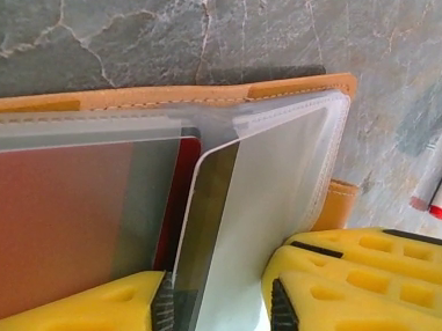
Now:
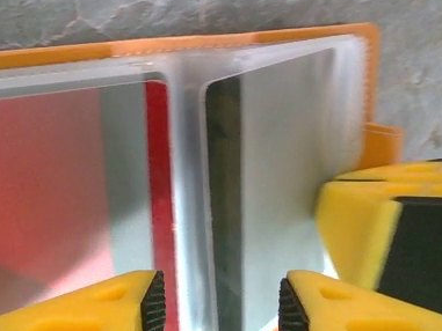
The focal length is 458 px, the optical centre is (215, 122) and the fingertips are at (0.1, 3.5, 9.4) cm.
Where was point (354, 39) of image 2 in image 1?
[342, 98]
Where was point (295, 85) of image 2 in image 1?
[287, 145]
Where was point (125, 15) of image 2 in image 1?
[120, 28]
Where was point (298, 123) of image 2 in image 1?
[279, 181]
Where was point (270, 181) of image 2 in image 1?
[239, 246]
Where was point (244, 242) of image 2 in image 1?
[200, 303]
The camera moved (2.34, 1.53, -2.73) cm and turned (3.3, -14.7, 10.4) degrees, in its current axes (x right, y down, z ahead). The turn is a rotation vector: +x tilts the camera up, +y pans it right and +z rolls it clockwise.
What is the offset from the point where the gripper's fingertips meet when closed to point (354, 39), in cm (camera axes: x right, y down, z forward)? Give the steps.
In image 1: (342, 98)
Lens distortion: small
Without the rotation = (342, 98) rotated by (-3.3, 14.7, -10.4) degrees = (475, 87)
Disparity in x = 475 - 354 = 121 px
Pixels from centre = 475 - 215 = 260 px
Depth = (focal length * move right - pixels from centre * move ahead) / disparity = (458 * 2.34 - 260 * (-2.73)) / 121 = (1071.72 - (-709.8)) / 121 = 1781.52 / 121 = 14.7 cm
Right of the camera = (x - centre x) * depth / focal length = (354 - 215) * 14.7 / 458 = 4.5 cm
Down from the camera = (y - centre y) * depth / focal length = (39 - 122) * 14.7 / 458 = -2.7 cm
From the fingertips = (right, down, depth) - fingertips = (4.5, -2.7, 14.7) - (0.1, 3.5, 9.4) = (4.4, -6.2, 5.3) cm
Between the fingers? no
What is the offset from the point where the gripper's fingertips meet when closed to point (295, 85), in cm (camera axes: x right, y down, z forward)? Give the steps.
In image 1: (287, 145)
Lens distortion: small
Without the rotation = (287, 145) rotated by (-3.3, 14.7, -10.4) degrees = (421, 149)
Disparity in x = 421 - 295 = 126 px
Pixels from centre = 421 - 215 = 206 px
Depth = (focal length * move right - pixels from centre * move ahead) / disparity = (458 * 2.34 - 206 * (-2.73)) / 126 = (1071.72 - (-562.38)) / 126 = 1634.1 / 126 = 13.0 cm
Right of the camera = (x - centre x) * depth / focal length = (295 - 215) * 13.0 / 458 = 2.3 cm
Down from the camera = (y - centre y) * depth / focal length = (85 - 122) * 13.0 / 458 = -1.1 cm
From the fingertips = (right, down, depth) - fingertips = (2.3, -1.1, 13.0) - (0.1, 3.5, 9.4) = (2.2, -4.6, 3.6) cm
Between the fingers? no
